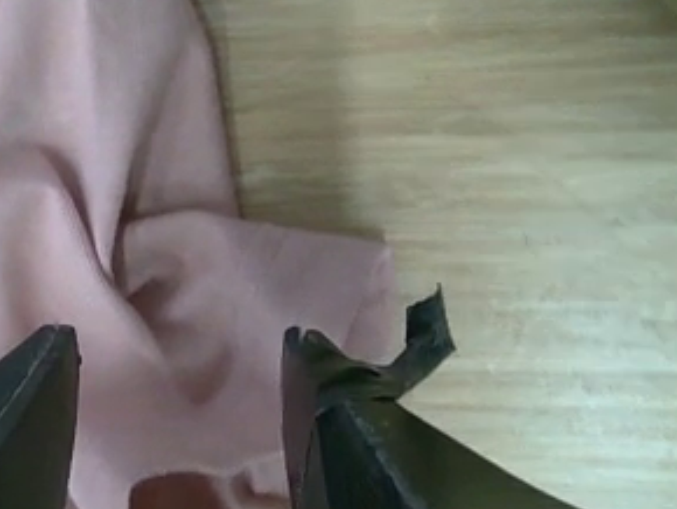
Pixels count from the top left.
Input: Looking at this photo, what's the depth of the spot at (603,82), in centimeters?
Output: It's about 19.0 centimeters away.
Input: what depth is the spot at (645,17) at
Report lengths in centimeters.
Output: Roughly 18.8 centimeters.
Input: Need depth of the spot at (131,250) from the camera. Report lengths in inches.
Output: It's roughly 7.4 inches from the lens.
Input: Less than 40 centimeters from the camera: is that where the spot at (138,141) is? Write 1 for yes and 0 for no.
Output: 1
